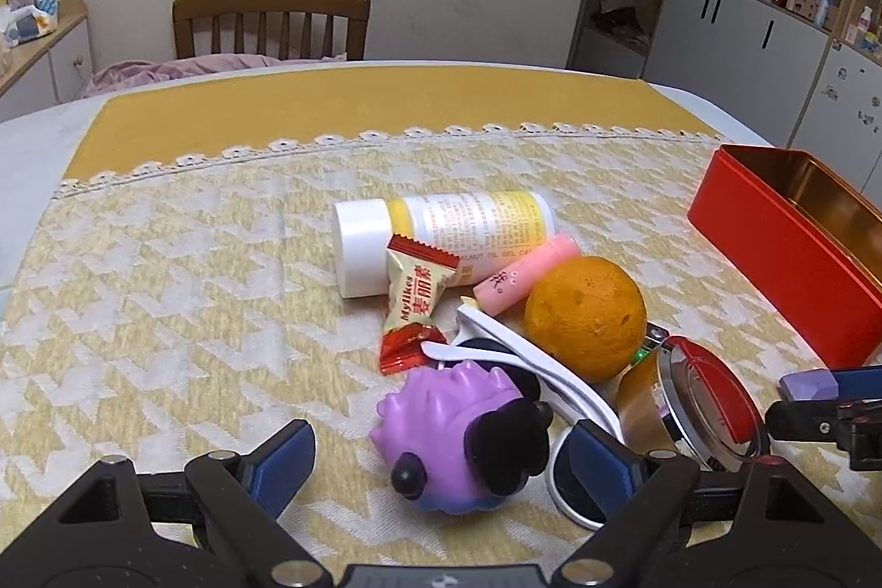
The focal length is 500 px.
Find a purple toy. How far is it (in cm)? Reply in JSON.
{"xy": [460, 436], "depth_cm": 13.6}
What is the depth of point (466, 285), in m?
0.251
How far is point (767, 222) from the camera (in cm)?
27.9
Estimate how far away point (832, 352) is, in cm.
24.6
